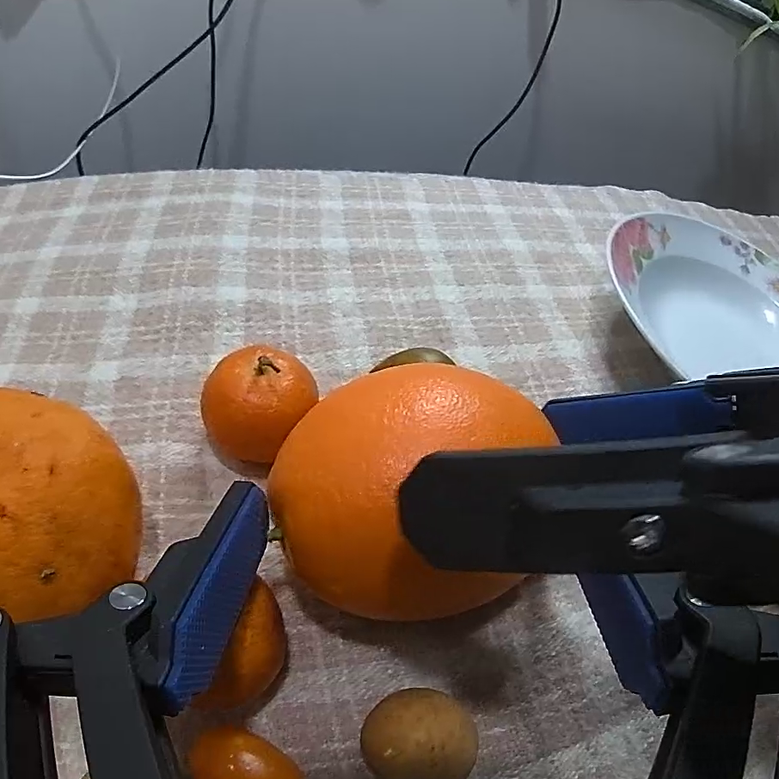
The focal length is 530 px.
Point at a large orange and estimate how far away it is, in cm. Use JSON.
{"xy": [338, 473], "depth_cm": 10.5}
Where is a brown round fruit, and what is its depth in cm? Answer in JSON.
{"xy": [419, 741], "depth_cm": 9.1}
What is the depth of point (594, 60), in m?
0.437
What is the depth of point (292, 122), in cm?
43.1
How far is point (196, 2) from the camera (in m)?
0.327
